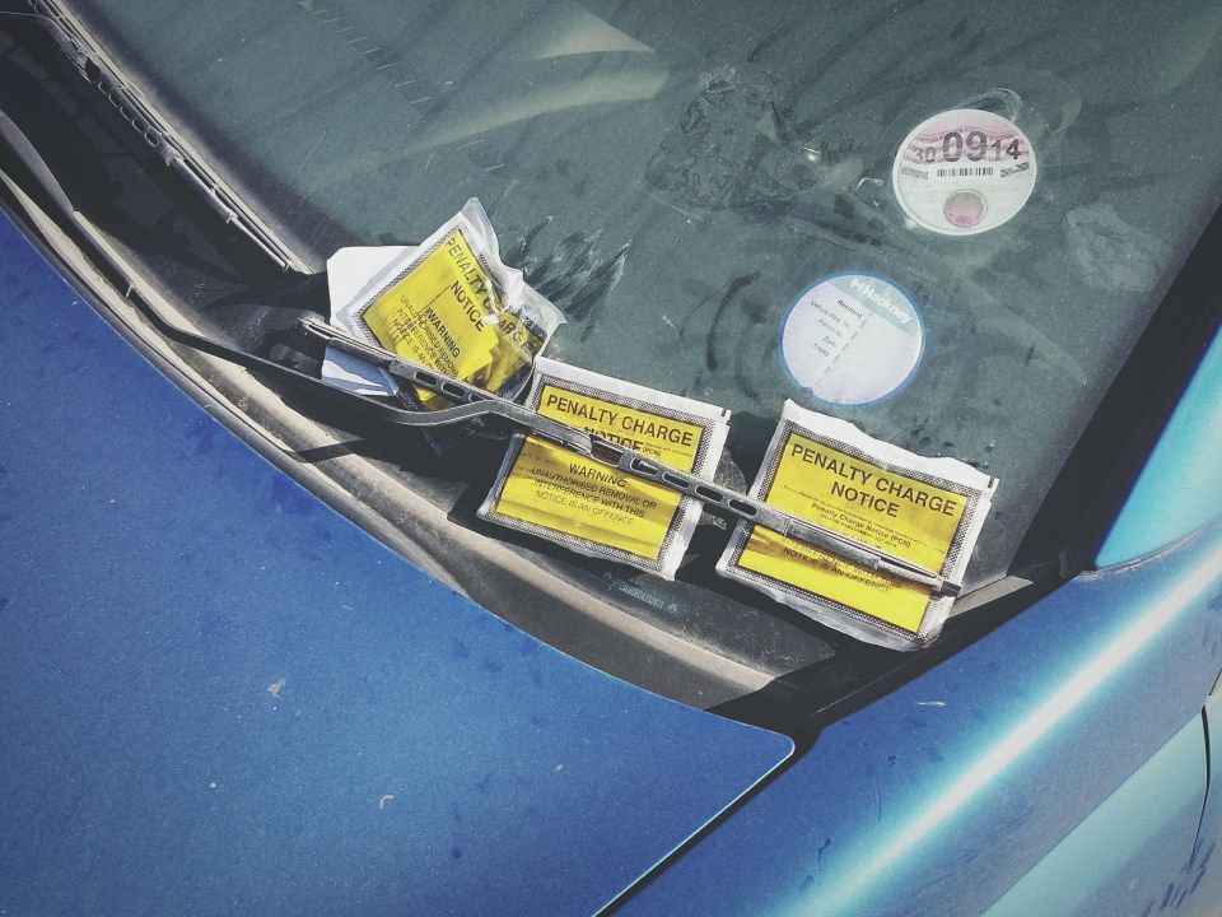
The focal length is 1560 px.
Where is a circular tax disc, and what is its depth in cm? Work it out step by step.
Pixel: (964, 172)
Edge pixels: (894, 187), (1034, 156)
Size in pixels = √((1034 − 894)² + (187 − 156)²) = 143 px
Physical size ≈ 8.0 cm
Distance = focal length × physical size ÷ size in pixels = 1560 × 8.0 ÷ 143 = 87.3 cm
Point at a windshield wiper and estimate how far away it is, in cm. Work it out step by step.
Pixel: (621, 461)
Edge pixels: (301, 324), (957, 594)
Size in pixels = √((957 − 301)² + (594 − 324)²) = 709 px
Physical size ≈ 37.4 cm
Distance = focal length × physical size ÷ size in pixels = 1560 × 37.4 ÷ 709 = 82.3 cm
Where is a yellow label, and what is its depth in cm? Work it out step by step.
Pixel: (858, 517)
Edge pixels: (766, 499), (942, 561)
Size in pixels = √((942 − 766)² + (561 − 499)²) = 187 px
Physical size ≈ 10.0 cm
Distance = focal length × physical size ÷ size in pixels = 1560 × 10.0 ÷ 187 = 83.4 cm
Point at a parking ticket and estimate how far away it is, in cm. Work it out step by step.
Pixel: (864, 513)
Edge pixels: (752, 493), (966, 562)
Size in pixels = √((966 − 752)² + (562 − 493)²) = 225 px
Physical size ≈ 12.1 cm
Distance = focal length × physical size ÷ size in pixels = 1560 × 12.1 ÷ 225 = 83.9 cm
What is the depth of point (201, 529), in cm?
86.6
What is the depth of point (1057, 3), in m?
0.873
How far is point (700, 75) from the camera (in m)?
0.898
